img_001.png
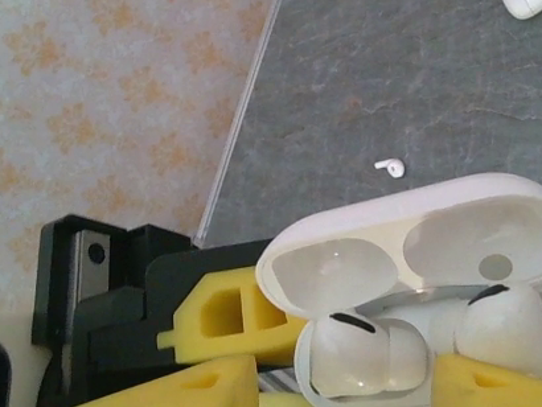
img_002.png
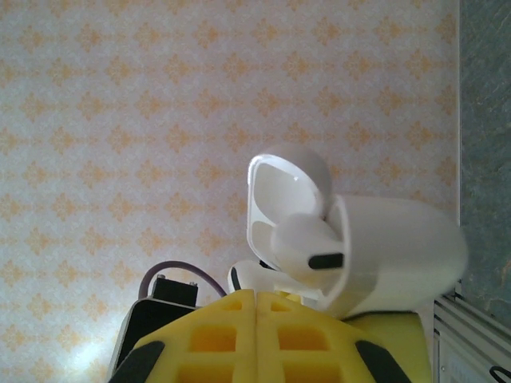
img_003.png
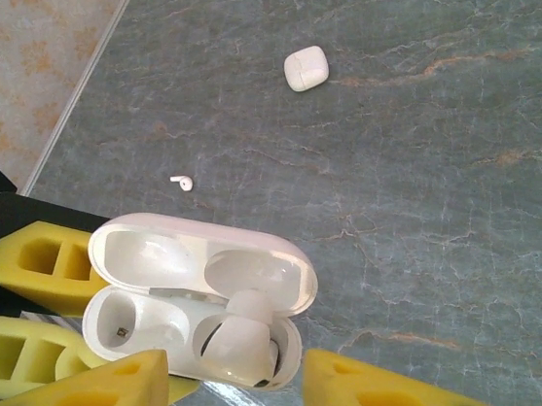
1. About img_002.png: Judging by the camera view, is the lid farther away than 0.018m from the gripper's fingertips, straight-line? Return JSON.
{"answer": true}
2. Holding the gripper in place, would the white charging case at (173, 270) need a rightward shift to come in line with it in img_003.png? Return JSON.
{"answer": true}
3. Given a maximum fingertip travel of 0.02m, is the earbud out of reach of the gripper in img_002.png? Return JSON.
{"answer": true}
